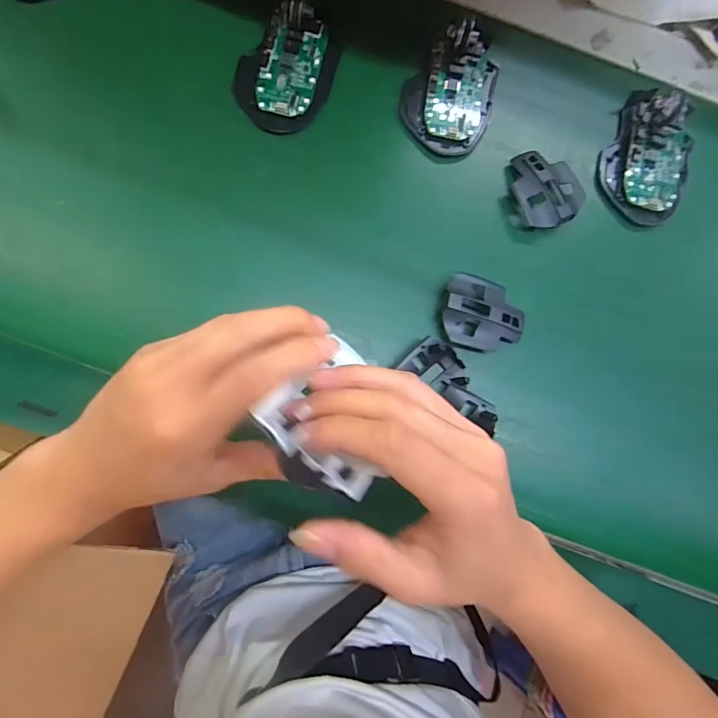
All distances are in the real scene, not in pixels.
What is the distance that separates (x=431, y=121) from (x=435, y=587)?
331 mm

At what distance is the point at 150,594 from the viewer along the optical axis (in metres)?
0.352

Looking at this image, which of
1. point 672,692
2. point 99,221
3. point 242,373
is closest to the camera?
point 242,373

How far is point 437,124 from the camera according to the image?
34.6 cm

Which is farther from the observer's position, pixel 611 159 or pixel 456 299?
pixel 611 159

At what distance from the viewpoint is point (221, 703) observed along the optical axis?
0.360 metres

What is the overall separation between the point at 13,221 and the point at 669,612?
1.823 feet

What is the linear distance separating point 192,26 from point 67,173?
0.600ft

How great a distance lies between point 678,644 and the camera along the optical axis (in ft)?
1.071

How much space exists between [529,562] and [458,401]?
122mm

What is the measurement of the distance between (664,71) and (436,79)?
21.4 centimetres

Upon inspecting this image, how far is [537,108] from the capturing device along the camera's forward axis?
1.231ft

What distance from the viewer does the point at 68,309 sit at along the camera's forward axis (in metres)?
0.303

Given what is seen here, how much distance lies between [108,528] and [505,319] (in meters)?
0.560

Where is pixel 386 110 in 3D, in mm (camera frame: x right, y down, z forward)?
(21, -205, 351)

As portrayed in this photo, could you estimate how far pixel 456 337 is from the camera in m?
0.323

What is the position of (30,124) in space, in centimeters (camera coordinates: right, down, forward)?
(-25.8, -18.4, 31.4)

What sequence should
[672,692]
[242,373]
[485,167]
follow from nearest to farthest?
[242,373], [672,692], [485,167]

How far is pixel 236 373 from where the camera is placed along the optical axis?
172 millimetres

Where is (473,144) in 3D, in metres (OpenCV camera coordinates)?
(0.093, -0.177, 0.358)

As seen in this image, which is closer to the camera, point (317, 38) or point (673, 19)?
point (317, 38)

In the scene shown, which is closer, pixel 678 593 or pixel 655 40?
pixel 678 593

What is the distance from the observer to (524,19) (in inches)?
14.98
